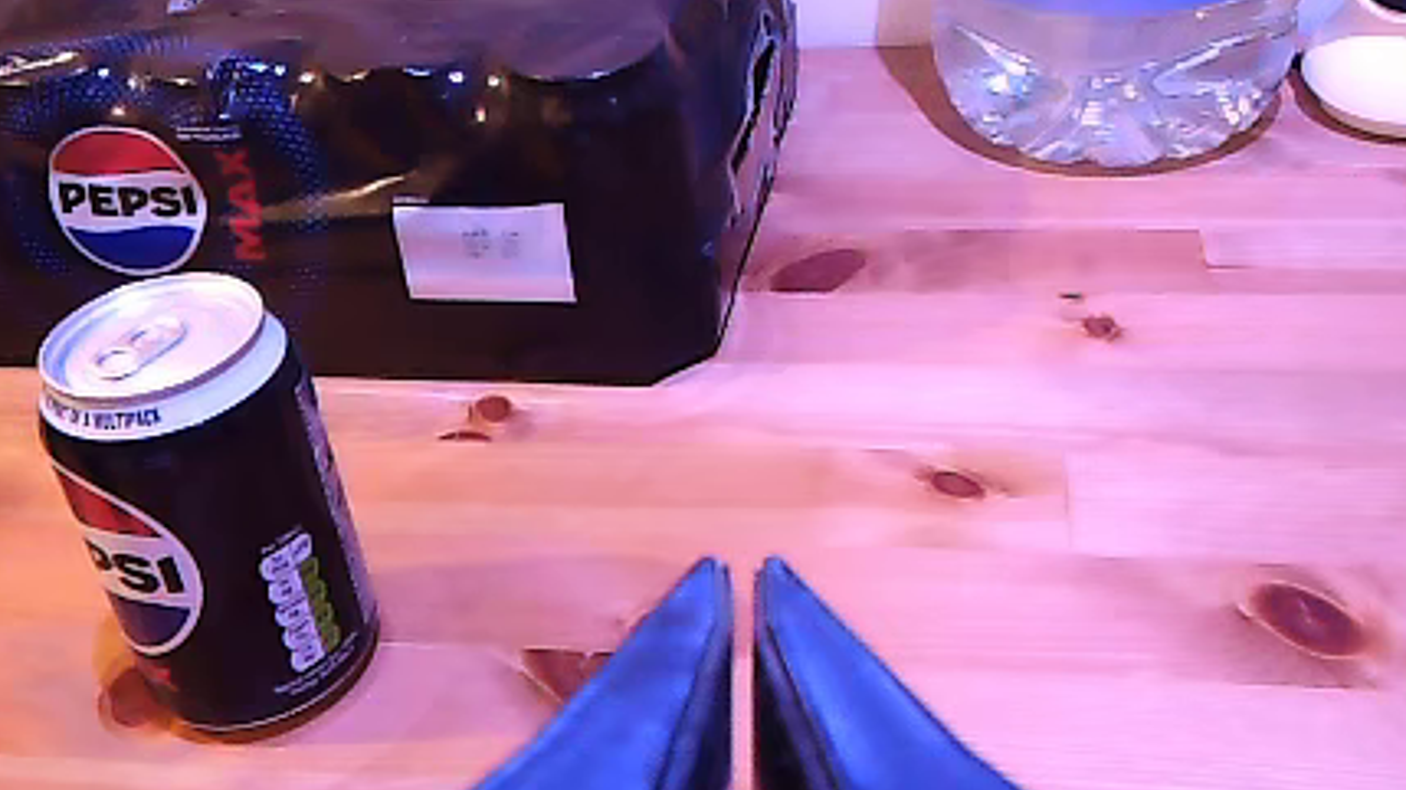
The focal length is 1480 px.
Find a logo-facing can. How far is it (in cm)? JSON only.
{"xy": [211, 499], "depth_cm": 36.0}
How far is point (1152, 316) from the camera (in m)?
0.529
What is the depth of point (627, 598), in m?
0.435
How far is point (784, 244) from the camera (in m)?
0.595
